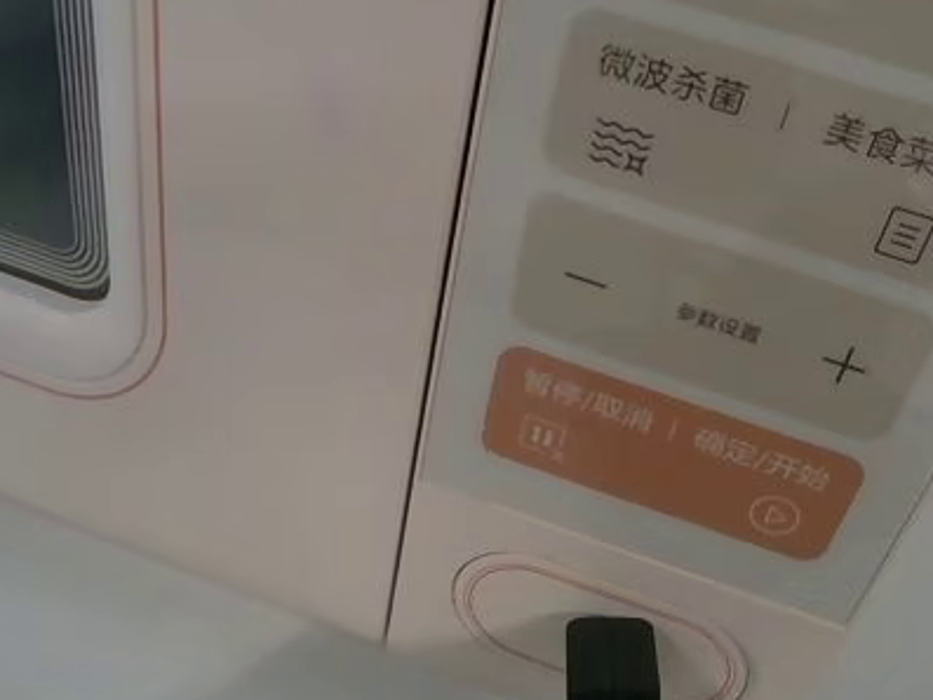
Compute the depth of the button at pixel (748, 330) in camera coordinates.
Roughly 0.132 m.
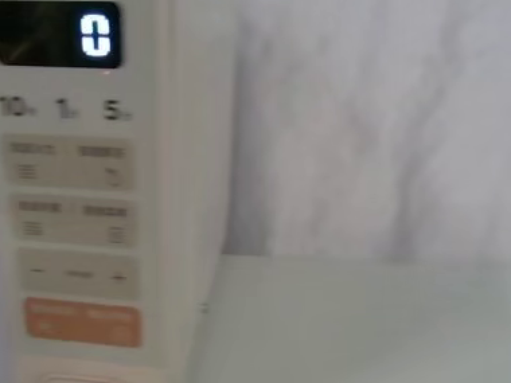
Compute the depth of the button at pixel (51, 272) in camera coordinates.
Roughly 0.246 m.
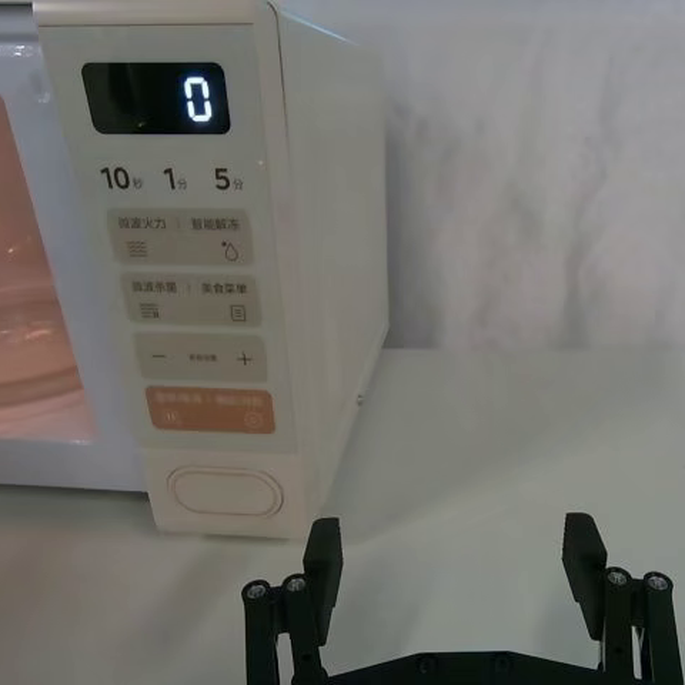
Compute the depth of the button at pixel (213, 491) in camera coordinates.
Roughly 0.274 m.
